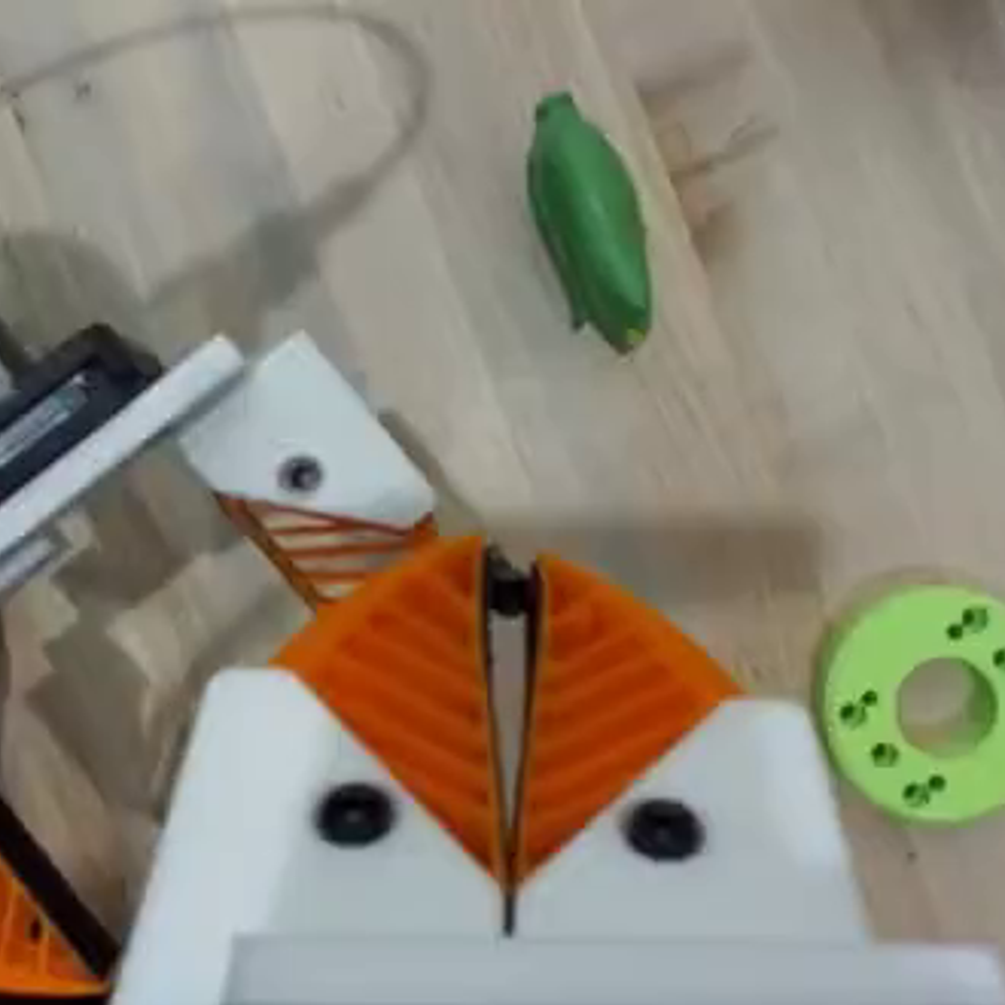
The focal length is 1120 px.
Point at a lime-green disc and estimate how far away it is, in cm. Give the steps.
Pixel: (939, 787)
Opposite edges: (896, 592), (985, 815)
Size in the image = sqrt((985 - 896)^2 + (815 - 592)^2) = 240 px
Physical size: about 8.9 cm
Distance from the camera = focal length * physical size / size in the image = 1120 * 8.9 / 240 = 41.5 cm
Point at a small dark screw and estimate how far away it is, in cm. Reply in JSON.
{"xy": [662, 823], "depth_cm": 14.3}
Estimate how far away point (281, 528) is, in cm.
26.2
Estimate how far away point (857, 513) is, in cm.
42.9
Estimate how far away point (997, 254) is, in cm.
42.6
